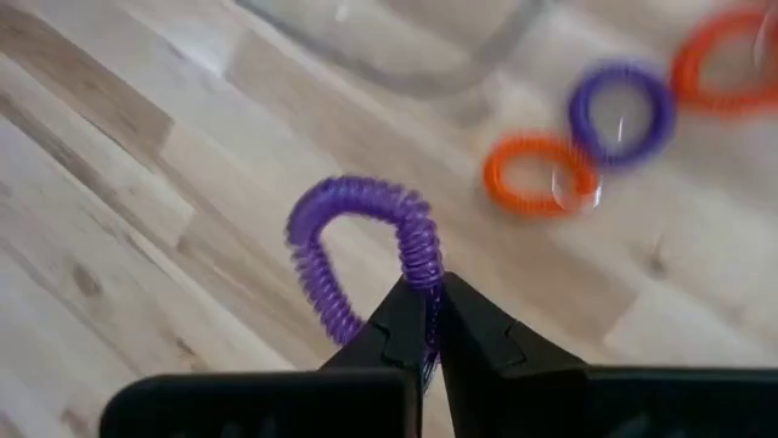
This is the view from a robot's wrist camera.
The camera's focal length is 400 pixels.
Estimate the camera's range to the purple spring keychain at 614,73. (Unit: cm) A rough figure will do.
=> 20 centimetres.
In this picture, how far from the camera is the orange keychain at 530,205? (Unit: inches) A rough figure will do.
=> 8 inches.
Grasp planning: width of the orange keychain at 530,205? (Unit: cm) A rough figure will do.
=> 6 centimetres.
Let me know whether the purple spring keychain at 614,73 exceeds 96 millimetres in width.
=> No.
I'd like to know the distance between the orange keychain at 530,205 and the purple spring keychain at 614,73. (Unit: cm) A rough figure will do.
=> 8 centimetres.
